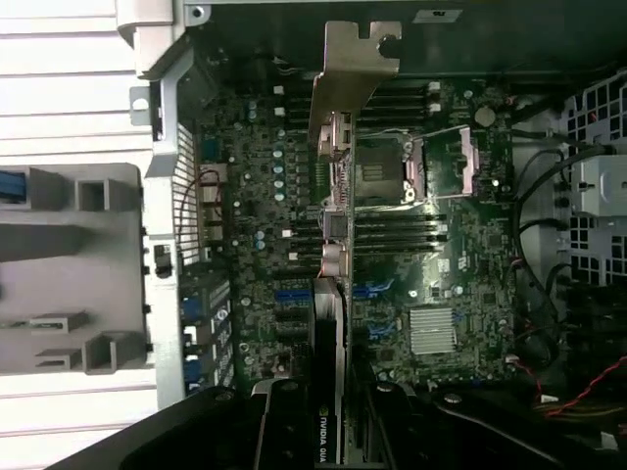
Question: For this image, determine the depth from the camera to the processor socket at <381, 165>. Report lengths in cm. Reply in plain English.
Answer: Approximately 37.7 centimeters.

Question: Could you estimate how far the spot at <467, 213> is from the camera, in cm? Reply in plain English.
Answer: Roughly 38.3 centimeters from the viewpoint.

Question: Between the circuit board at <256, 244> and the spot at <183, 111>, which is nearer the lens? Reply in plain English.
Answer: It's the spot at <183, 111>.

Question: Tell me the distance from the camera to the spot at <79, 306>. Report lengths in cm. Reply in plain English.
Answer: Approximately 38.7 centimeters.

